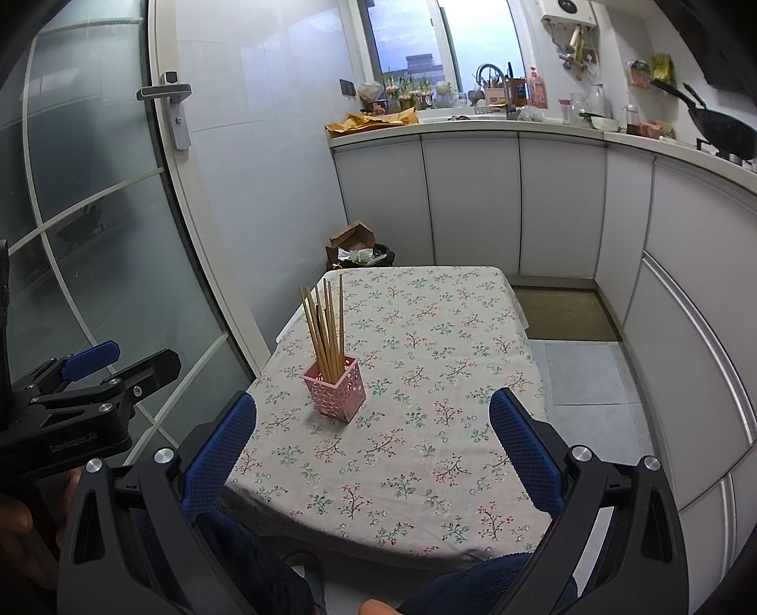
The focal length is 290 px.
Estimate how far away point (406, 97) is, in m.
1.39
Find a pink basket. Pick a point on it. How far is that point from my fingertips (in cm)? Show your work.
Where the fingertips would meet: pixel (375, 393), depth ≈ 12.9 cm
Pink basket: pixel (340, 400), depth ≈ 45.6 cm
Ahead = object depth − fingertip depth = 45.6 − 12.9 = 32.7 cm
Right of the fingertips ≈ -5.4 cm
Down from the fingertips ≈ 10.5 cm
Distance = √(ahead² + right² + down²) = √(32.7² + (-5.4)² + 10.5²) = 34.8 cm
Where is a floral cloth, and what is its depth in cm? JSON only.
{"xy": [419, 477], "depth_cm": 38.5}
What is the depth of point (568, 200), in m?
0.97
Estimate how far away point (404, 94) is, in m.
1.38
